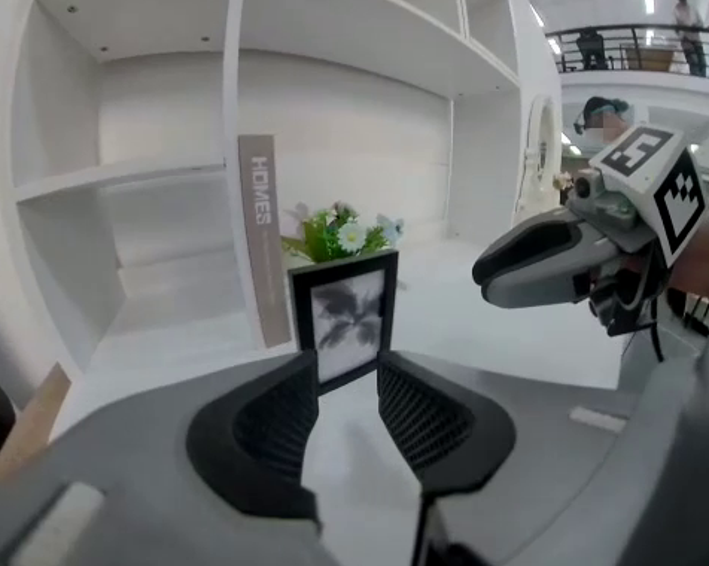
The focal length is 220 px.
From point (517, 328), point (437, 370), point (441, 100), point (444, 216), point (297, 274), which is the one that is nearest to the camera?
point (437, 370)

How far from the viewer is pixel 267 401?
0.075 m

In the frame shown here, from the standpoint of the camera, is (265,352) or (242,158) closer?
(242,158)

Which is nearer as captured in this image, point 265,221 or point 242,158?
point 242,158

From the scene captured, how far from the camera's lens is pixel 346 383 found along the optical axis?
10.51 inches

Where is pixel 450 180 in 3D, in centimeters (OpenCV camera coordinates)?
(34.8, -35.6, 71.1)

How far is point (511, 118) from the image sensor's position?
460 millimetres

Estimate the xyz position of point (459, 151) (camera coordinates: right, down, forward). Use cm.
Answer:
(36.4, -43.9, 63.9)

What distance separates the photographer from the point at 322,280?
0.638 feet

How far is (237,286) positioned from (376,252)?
0.351m

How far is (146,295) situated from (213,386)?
0.491m

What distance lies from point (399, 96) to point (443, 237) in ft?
1.666

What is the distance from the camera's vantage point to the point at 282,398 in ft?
0.276

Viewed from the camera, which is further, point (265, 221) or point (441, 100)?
point (441, 100)

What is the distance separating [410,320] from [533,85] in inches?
69.33

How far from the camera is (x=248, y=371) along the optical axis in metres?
0.086

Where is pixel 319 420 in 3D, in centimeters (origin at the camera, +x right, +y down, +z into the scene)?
(-3.6, 14.6, 22.3)

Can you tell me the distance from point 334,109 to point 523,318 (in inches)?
24.00

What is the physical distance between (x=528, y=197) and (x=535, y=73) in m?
0.907

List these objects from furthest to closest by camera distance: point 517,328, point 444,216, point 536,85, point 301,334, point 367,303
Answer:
point 536,85, point 444,216, point 517,328, point 367,303, point 301,334

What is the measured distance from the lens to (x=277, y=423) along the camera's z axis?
0.082 meters

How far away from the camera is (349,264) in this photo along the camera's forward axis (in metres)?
0.204

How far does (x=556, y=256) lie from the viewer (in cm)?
13.1
